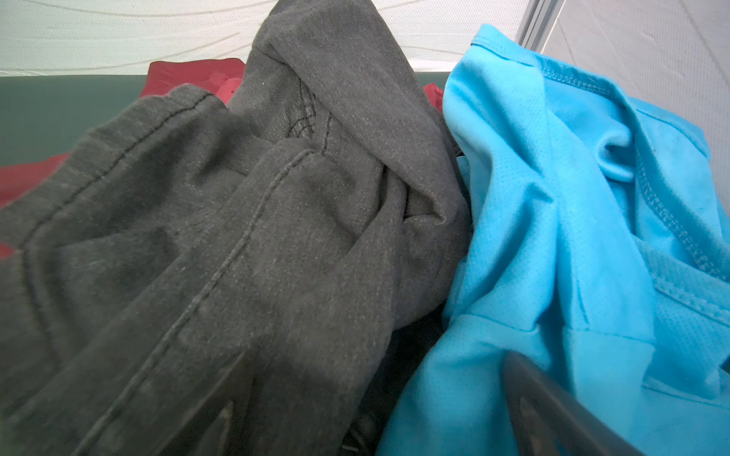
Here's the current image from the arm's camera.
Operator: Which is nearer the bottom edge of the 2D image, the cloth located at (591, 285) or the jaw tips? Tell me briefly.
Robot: The jaw tips are closer to the bottom edge than the cloth located at (591, 285).
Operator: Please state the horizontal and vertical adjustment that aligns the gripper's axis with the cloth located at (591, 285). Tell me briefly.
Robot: Move 8.0 centimetres right and 2.9 centimetres up.
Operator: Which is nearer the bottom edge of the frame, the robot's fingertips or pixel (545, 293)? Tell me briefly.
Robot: The robot's fingertips are nearer the bottom of the frame than pixel (545, 293).
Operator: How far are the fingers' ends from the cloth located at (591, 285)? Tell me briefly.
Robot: 8.5 centimetres, roughly.
